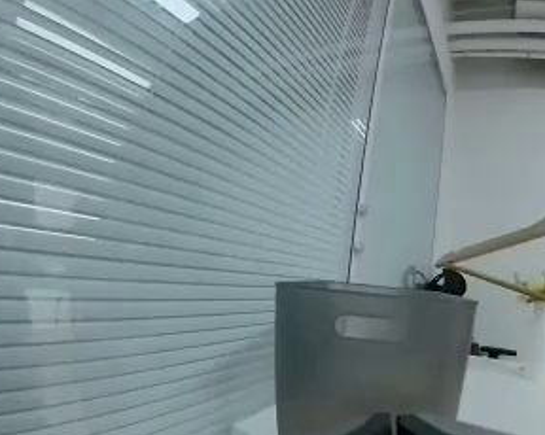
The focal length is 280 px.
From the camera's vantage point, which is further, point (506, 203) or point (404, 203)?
point (506, 203)

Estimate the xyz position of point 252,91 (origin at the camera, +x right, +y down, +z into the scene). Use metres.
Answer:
(-0.042, -0.214, 0.511)

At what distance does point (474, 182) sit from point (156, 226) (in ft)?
6.706

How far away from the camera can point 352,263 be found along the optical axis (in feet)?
2.394

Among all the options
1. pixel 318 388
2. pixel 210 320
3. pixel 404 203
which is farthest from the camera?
pixel 404 203

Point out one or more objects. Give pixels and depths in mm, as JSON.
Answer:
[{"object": "container", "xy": [366, 360], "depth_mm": 276}]

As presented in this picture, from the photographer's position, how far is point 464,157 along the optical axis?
1.797m

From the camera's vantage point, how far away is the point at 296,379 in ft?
1.016

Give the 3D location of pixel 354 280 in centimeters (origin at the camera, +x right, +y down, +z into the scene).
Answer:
(21.4, 16.8, 73.6)

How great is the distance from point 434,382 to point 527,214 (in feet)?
6.260

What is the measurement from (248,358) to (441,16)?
2217 millimetres

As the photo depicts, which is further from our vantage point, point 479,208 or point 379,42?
point 479,208

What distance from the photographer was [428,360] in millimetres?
249

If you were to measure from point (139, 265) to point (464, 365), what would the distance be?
0.420 m

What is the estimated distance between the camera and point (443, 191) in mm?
1643

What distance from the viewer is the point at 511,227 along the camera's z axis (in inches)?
57.29

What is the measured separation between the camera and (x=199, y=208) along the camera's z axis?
1.454ft

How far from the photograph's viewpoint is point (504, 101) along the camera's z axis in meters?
1.719
